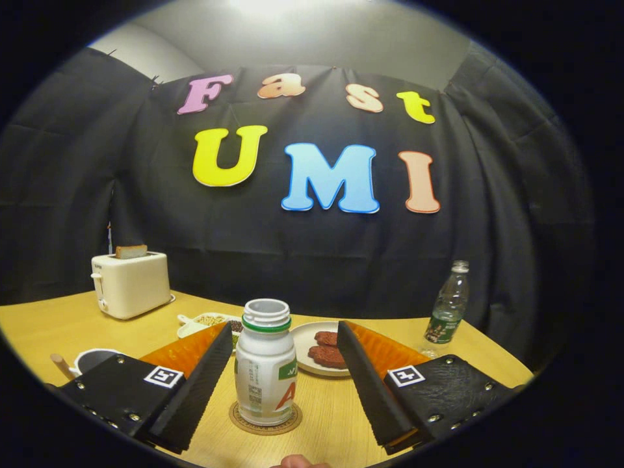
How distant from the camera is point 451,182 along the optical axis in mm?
647

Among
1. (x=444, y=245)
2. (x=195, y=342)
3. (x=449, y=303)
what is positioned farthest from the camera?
(x=444, y=245)

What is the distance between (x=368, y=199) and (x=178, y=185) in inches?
28.13

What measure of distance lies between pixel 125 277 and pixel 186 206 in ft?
1.41

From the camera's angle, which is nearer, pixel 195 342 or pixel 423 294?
pixel 195 342

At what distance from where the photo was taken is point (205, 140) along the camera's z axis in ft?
2.33

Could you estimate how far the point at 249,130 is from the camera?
69.9cm

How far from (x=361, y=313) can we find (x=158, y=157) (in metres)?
1.10

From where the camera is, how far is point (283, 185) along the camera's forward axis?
2.245 ft

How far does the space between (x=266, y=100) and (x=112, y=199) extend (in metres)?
0.92

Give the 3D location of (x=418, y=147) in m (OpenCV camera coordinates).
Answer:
(0.405, -0.369, 0.664)

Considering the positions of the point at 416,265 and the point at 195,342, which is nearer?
the point at 195,342

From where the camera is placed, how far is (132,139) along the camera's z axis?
2.297 ft

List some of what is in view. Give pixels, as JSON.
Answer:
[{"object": "clear plastic water bottle", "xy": [447, 304]}, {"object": "round brown woven coaster", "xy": [266, 429]}, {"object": "wooden handle", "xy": [63, 366]}, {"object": "yellow wooden table", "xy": [55, 325]}]

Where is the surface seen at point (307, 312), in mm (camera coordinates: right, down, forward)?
(-9, 302, 668)

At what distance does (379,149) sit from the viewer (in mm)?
670

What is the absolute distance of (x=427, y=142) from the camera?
2.174 ft

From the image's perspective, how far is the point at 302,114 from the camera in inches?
27.18
